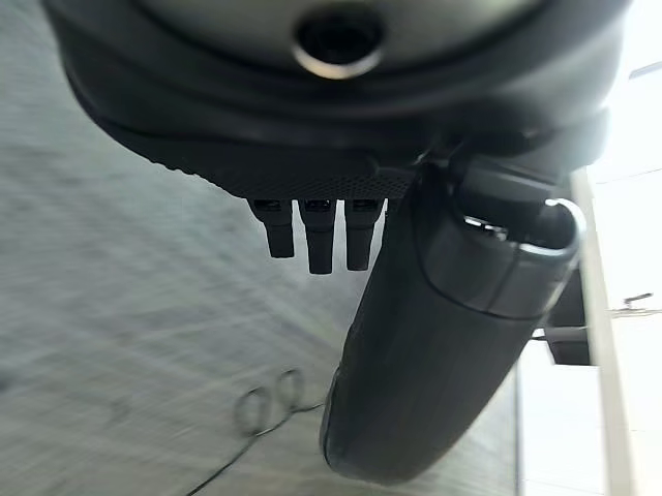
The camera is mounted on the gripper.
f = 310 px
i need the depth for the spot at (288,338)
The depth is 92.2 cm.
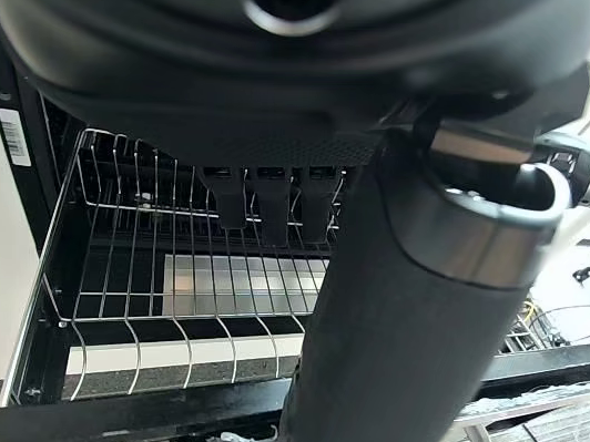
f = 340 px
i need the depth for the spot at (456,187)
The depth is 6.1 cm.
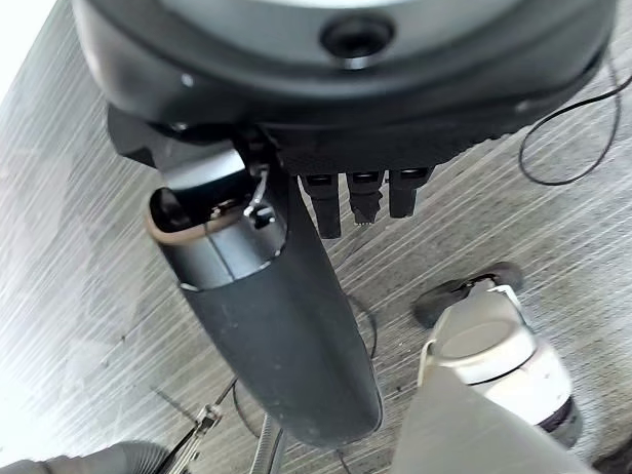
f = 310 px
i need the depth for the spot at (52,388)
The depth is 112.2 cm.
